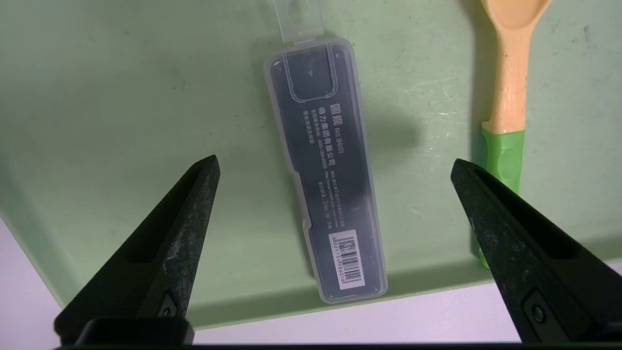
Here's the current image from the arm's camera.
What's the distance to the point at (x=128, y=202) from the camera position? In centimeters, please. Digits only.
15.5

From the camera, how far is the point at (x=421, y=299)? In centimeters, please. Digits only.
18.4

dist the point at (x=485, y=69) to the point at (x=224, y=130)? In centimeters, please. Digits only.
11.7

